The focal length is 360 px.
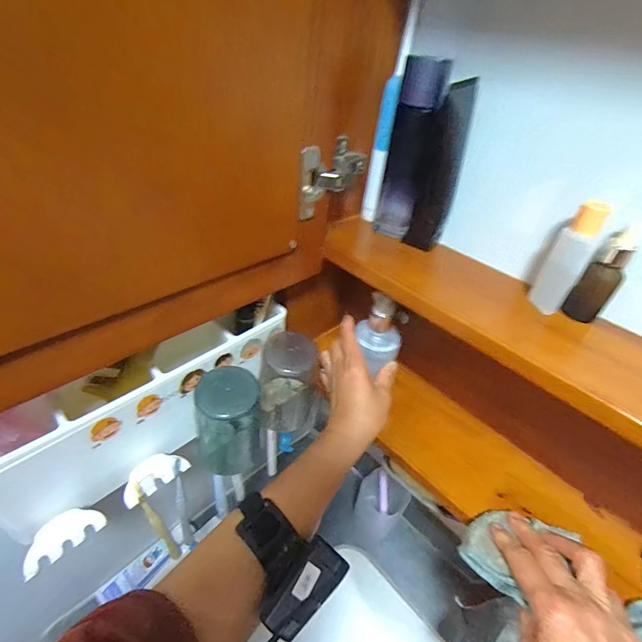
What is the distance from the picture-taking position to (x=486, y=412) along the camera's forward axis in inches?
18.28

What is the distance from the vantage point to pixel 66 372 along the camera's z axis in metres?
0.239

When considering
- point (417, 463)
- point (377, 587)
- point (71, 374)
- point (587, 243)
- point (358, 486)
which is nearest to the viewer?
point (71, 374)

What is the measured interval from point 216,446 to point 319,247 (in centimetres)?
22.7

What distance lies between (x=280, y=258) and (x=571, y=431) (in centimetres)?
37.7

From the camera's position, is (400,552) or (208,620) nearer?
(208,620)

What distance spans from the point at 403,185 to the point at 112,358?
31.9 cm

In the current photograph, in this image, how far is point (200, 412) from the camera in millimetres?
333

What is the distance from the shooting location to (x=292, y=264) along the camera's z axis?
13.79 inches

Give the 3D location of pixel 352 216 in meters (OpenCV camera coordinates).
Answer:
(0.037, -0.124, 0.429)

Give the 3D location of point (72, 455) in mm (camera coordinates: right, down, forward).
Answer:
(-203, 110, 297)

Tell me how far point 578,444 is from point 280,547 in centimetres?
34.1

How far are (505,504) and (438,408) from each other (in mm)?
119

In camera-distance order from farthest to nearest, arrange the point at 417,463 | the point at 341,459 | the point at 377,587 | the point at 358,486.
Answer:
the point at 377,587 > the point at 358,486 > the point at 417,463 > the point at 341,459

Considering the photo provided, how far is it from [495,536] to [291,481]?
0.185m

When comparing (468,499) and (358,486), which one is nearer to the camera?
(468,499)

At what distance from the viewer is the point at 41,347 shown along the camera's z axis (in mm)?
215

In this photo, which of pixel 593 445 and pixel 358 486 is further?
pixel 358 486

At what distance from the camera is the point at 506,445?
41.6cm

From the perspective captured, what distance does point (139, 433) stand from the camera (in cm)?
34.0

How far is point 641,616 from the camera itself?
0.940 feet

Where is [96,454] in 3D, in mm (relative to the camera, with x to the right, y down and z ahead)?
(-193, 115, 315)

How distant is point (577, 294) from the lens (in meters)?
0.304
